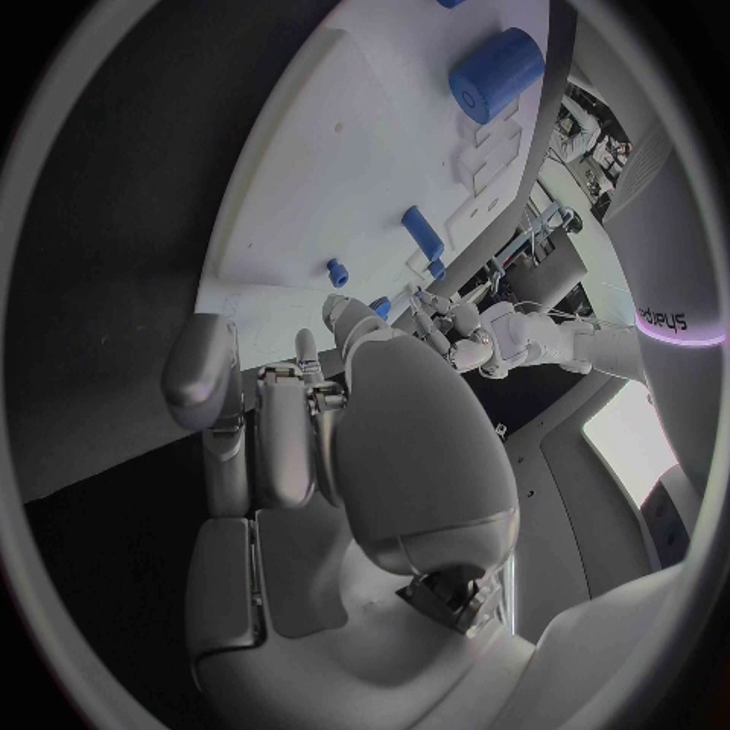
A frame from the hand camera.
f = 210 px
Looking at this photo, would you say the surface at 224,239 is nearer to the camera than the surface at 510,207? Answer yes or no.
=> yes
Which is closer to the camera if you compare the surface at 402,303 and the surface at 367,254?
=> surface at 367,254
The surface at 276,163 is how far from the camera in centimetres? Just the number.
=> 6.3
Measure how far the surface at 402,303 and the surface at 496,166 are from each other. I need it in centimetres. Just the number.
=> 24.8
